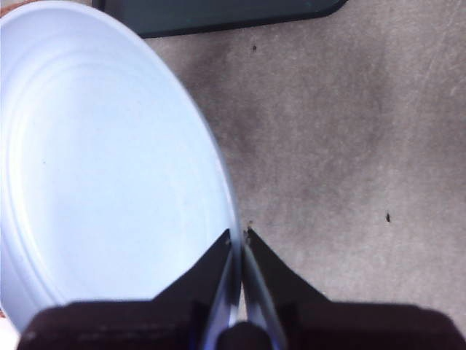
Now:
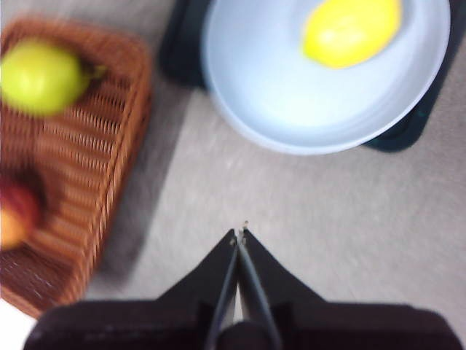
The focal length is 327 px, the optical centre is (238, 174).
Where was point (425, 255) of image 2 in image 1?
[405, 111]
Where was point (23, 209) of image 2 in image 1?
out of view
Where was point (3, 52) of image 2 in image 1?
out of view
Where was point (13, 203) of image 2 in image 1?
out of view
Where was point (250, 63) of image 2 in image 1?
out of view
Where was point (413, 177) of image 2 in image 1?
[363, 30]
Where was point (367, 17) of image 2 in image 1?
out of view
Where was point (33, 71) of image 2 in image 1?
out of view
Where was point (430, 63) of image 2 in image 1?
out of view
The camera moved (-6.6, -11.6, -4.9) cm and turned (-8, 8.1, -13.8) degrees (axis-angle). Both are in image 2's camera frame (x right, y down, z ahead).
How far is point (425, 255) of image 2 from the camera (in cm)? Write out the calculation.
In image 1: (405, 111)
Lens distortion: small
Without the rotation = (405, 111) rotated by (8, -8.1, 13.8) degrees = (369, 104)
Disparity in y = 104 - 255 = -151 px
Pixels from centre = 104 - 174 = -70 px
Depth = (focal length · move down - pixels from centre · move ahead) / disparity = (327 · (-11.6) - (-70) · (-4.9)) / (-151) = (-3793.2 - 343) / (-151) = -4136.2 / (-151) = 27.4 cm
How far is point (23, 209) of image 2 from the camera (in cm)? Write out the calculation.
In image 1: out of view, so can't triangulate
Depth ≈ 35.1 cm
